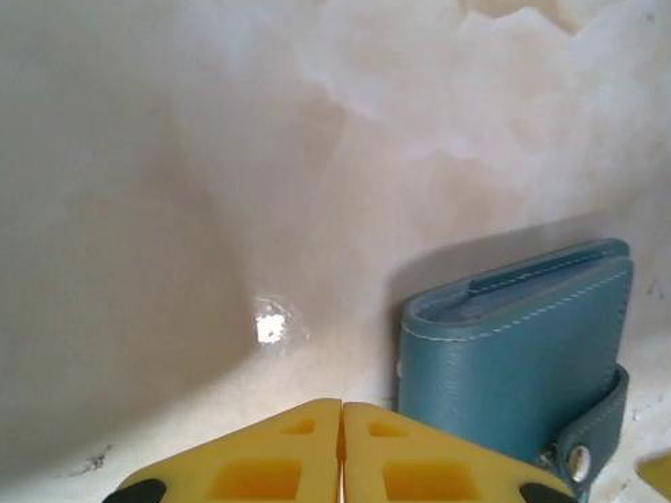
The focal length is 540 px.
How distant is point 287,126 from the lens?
9.2cm

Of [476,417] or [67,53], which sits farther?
[476,417]

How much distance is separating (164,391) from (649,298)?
163 millimetres

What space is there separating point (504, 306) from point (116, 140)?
0.278 feet

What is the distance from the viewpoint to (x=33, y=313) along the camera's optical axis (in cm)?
8.1

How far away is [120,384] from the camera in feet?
0.30

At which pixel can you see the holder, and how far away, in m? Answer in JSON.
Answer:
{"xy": [518, 349], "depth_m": 0.119}

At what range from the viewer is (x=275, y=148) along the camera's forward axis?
9.3cm

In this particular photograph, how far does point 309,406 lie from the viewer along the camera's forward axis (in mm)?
87

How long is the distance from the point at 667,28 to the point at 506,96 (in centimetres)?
6.3

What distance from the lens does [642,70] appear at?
14.1 cm

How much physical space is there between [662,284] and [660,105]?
0.07m

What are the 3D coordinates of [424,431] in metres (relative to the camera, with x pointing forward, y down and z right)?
(0.078, 0.026, 0.013)

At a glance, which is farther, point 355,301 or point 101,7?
point 355,301

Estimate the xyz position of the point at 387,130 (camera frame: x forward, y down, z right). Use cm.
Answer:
(10.4, -2.3, 1.0)

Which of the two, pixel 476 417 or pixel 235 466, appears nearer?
pixel 235 466

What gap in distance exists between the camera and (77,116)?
0.246 ft

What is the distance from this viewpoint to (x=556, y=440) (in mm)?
141
